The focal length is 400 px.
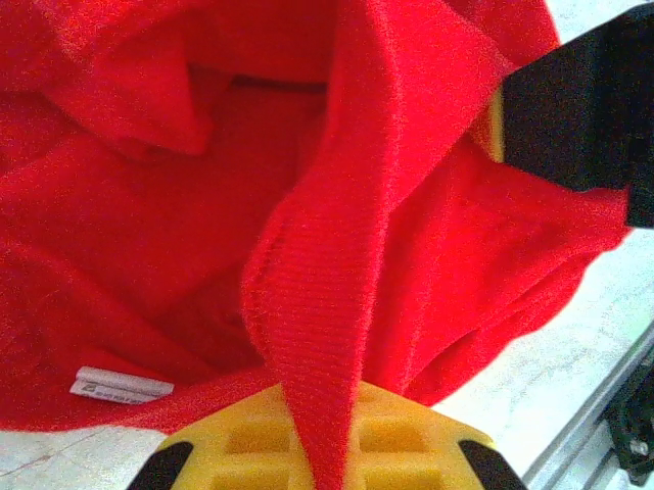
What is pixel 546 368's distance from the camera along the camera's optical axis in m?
0.276

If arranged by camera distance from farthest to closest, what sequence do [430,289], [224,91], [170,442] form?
[430,289], [224,91], [170,442]

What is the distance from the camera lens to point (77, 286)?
127mm

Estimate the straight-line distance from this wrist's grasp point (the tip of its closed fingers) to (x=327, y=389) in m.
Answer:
0.028

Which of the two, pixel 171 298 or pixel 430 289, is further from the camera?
pixel 430 289

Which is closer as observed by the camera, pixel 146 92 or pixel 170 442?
pixel 170 442

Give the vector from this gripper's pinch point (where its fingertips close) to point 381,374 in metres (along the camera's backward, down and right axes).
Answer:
(-0.073, 0.018, 0.024)

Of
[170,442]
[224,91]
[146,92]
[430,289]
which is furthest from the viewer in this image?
[430,289]

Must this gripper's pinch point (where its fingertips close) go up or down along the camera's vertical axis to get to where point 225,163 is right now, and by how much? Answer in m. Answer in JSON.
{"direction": "up", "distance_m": 0.067}

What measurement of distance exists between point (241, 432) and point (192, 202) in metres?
0.098

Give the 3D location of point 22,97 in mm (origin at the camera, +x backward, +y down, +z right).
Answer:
(-124, -47, -93)

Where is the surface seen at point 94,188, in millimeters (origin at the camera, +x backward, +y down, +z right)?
(-133, -19, -76)

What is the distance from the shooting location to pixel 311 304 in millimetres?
74

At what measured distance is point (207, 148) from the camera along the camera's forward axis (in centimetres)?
15.2

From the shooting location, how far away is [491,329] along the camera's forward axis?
21.4 centimetres

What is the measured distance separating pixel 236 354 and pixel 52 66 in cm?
10.7

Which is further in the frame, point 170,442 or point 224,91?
point 224,91

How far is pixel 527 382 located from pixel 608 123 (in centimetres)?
18.2

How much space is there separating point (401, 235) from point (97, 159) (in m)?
0.125

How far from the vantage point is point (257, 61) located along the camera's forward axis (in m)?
0.151

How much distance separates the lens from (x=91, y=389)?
4.94 inches

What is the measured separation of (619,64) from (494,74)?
43 mm

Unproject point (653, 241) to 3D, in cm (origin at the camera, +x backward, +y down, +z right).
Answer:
(-41.0, -0.5, 34.4)

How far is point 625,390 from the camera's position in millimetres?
332

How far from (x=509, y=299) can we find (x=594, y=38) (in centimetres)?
12.2

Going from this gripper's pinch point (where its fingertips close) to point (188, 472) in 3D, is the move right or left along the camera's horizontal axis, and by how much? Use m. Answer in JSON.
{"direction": "left", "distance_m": 0.019}

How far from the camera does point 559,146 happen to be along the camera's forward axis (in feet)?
0.498
